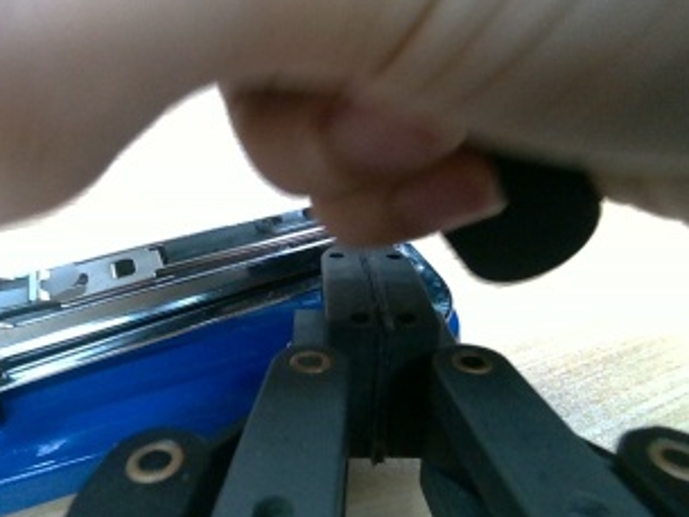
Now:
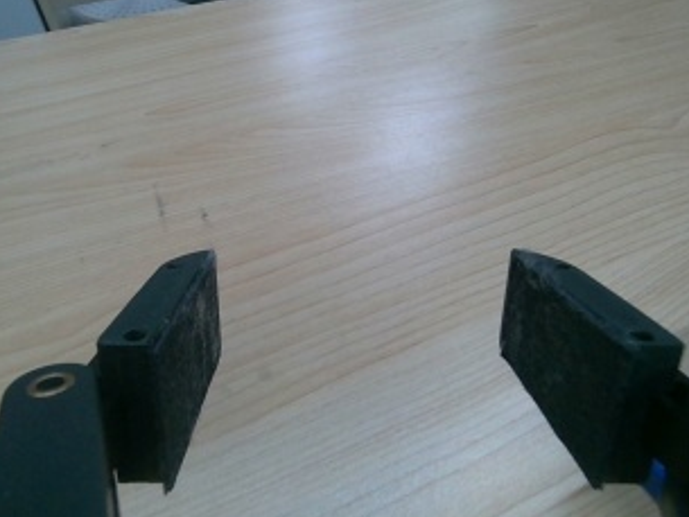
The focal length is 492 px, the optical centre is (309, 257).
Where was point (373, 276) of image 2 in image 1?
out of view
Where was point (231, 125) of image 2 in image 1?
out of view
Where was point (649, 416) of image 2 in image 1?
on the gripper
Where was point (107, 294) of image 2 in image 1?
out of view
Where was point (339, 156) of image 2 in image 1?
out of view
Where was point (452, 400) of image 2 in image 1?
out of view
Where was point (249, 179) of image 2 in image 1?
out of view
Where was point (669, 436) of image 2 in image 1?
on the gripper
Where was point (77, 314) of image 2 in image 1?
out of view
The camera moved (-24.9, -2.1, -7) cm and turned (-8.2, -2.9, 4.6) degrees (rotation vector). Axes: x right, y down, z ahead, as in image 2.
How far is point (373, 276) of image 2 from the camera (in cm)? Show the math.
In image 1: out of view, so can't triangulate
Estimated depth ≈ 22.7 cm
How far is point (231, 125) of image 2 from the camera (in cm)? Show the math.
In image 1: out of view, so can't triangulate
Estimated depth ≈ 31.9 cm
